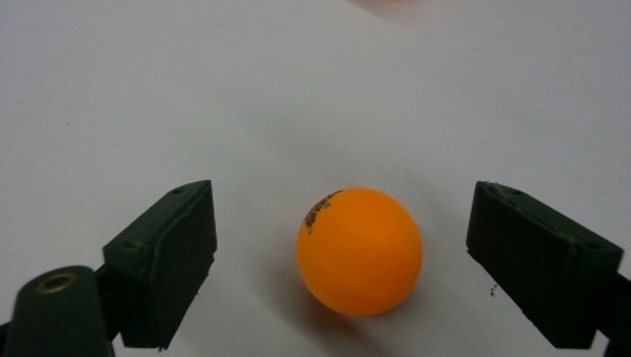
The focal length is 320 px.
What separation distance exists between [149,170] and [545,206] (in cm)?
13.9

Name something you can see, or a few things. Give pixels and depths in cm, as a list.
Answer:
- orange ball [357, 250]: 8.9 cm

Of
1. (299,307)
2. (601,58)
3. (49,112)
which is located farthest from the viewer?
(601,58)

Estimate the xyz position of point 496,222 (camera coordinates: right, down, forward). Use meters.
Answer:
(0.047, 0.012, 0.083)

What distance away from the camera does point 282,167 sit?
0.460 feet

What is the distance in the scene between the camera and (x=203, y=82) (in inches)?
6.20

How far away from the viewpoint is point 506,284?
0.081m

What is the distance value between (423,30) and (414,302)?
0.470ft

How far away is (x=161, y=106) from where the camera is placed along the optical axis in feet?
0.494

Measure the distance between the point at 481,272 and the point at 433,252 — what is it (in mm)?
19

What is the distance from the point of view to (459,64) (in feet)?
0.556

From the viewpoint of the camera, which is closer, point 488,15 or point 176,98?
point 176,98

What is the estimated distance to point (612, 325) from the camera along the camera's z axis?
2.42 inches

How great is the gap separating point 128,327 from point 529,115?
0.181m

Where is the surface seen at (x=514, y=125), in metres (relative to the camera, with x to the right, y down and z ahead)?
(0.096, -0.025, 0.155)

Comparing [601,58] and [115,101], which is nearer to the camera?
[115,101]

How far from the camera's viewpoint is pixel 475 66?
0.557 ft

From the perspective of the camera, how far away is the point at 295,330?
0.373ft
